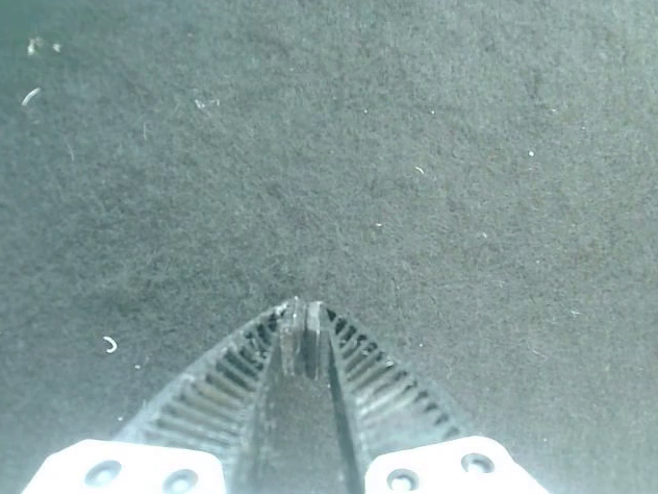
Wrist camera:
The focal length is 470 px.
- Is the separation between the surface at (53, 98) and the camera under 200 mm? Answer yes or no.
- Yes
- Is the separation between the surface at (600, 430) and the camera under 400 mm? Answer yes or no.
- Yes
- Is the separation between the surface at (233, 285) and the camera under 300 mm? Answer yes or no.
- Yes
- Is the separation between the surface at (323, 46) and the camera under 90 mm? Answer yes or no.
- No
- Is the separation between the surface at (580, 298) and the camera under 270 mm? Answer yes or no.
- Yes
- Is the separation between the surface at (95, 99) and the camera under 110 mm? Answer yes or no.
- No
